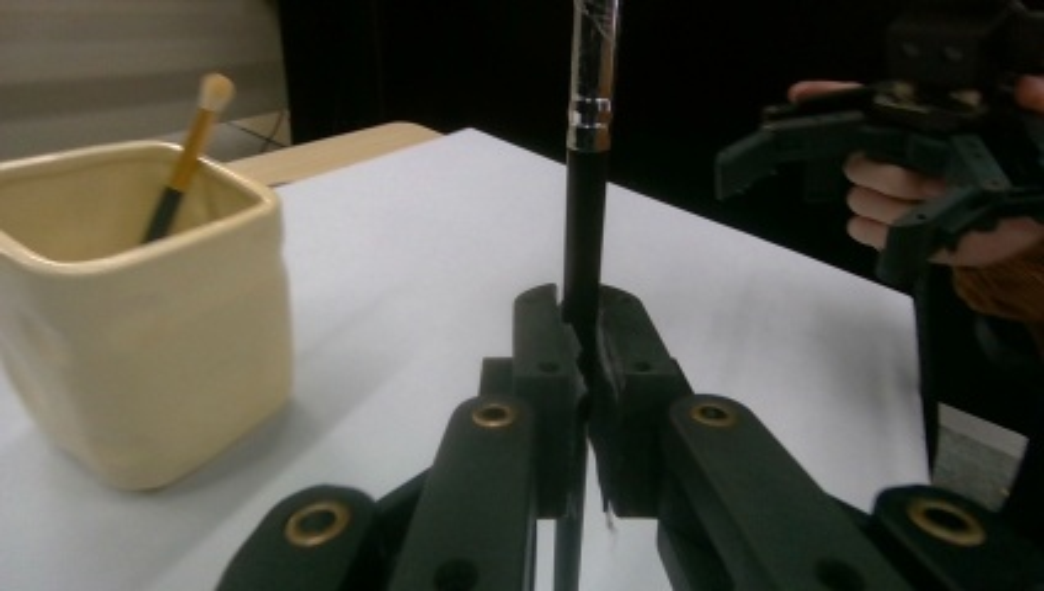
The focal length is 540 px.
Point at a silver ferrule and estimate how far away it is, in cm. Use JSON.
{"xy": [597, 107], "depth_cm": 7.9}
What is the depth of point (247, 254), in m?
0.194
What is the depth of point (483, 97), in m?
1.218
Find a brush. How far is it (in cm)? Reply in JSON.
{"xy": [215, 84], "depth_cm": 20.7}
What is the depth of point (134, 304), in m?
0.163
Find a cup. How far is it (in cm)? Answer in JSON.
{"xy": [146, 355], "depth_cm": 17.4}
